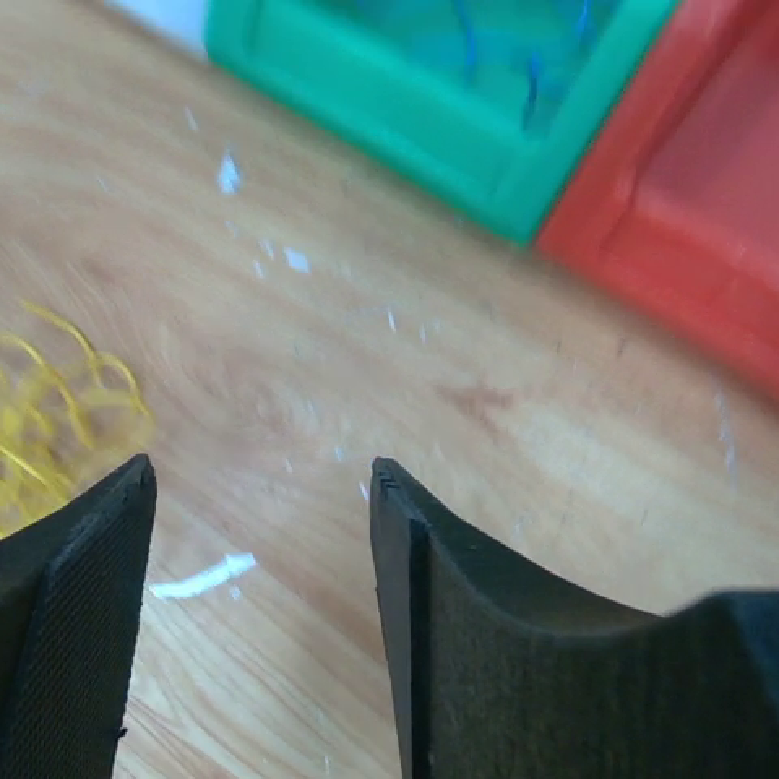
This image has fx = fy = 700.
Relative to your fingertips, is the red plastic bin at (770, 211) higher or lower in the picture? higher
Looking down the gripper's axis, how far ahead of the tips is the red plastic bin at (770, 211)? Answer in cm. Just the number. 9.5
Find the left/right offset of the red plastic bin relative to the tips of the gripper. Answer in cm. 15.1 right
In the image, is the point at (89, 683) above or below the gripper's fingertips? below
